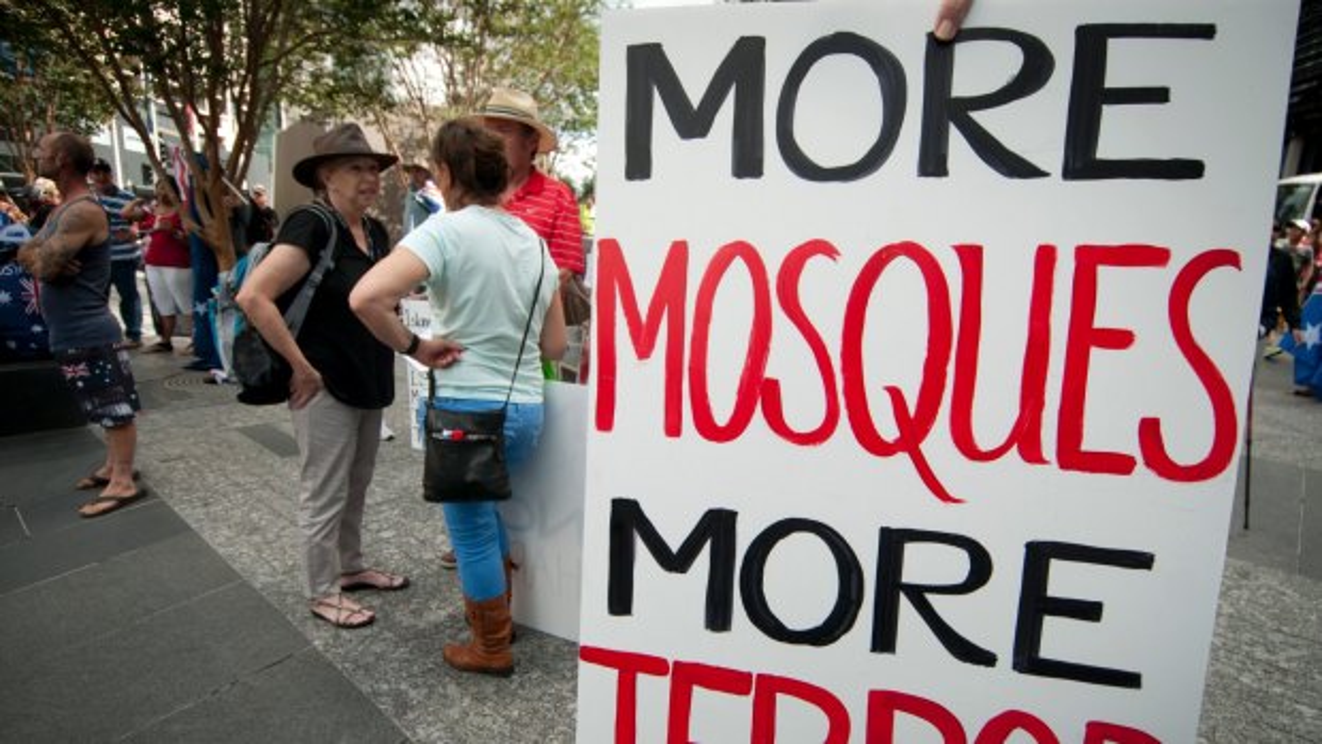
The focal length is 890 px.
Compare the depth of the white placard near (551, 516) and the black shoulder bag near (470, 440). Which is farther? Reply in plain English. -> Between the black shoulder bag near (470, 440) and the white placard near (551, 516), the one that lies farther from the camera is the white placard.
I want to know how far the tan trousers is from the camera. Measure in feet. Round it. Reply in plain English. -> The range from the camera to the tan trousers is 10 ft.
is the black shoulder bag near (470, 440) over 1 ft wide
Write 1 for yes and 0 for no. -> 0
